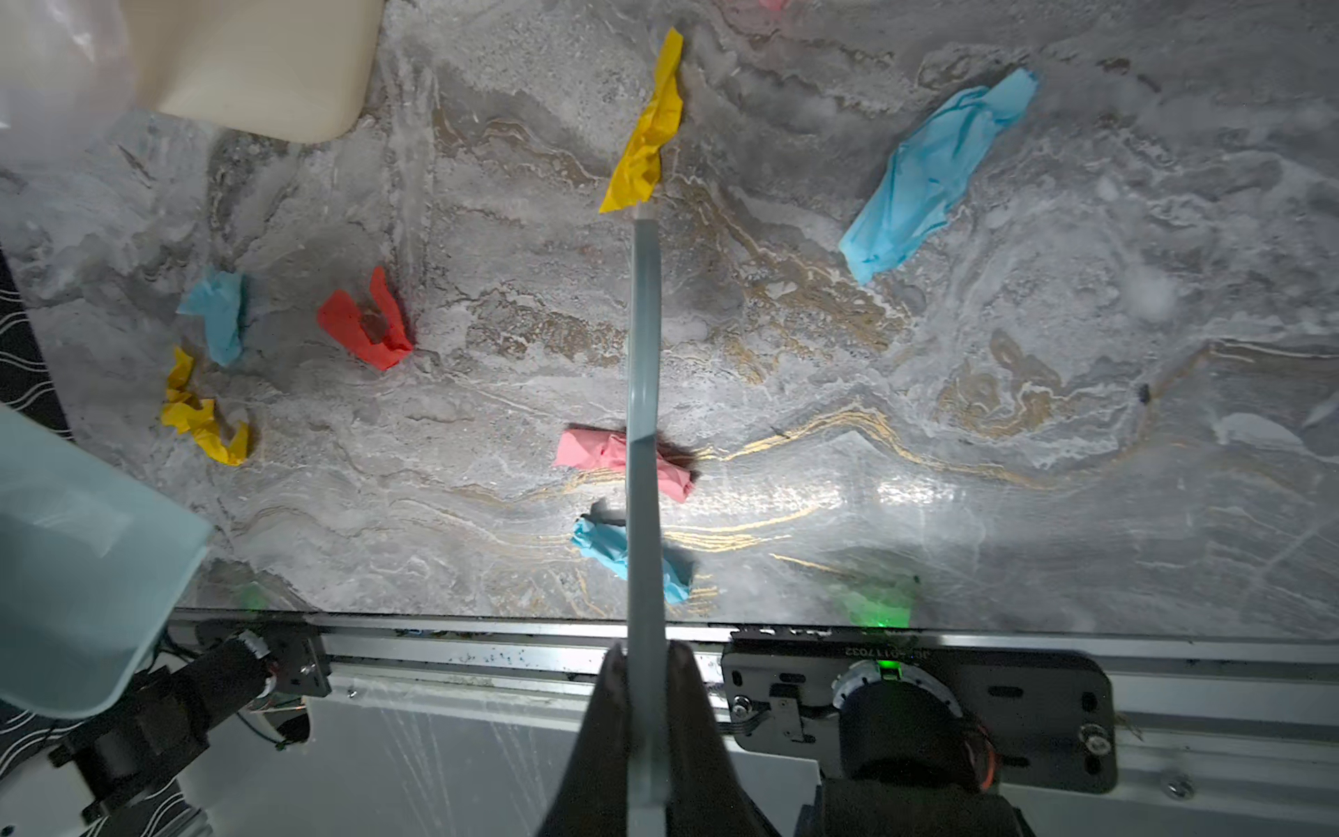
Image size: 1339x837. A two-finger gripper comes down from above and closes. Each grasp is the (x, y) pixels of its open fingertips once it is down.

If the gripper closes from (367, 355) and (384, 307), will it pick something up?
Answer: Yes

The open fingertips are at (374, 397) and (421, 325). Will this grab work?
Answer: No

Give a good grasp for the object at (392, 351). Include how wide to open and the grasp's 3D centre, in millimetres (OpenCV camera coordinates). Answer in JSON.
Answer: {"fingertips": [[331, 342], [372, 266]], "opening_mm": 76, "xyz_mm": [-224, -72, 357]}

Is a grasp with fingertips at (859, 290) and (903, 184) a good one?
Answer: No

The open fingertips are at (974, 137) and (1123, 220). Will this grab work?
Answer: No

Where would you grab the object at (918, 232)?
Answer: [[867, 149], [974, 219]]

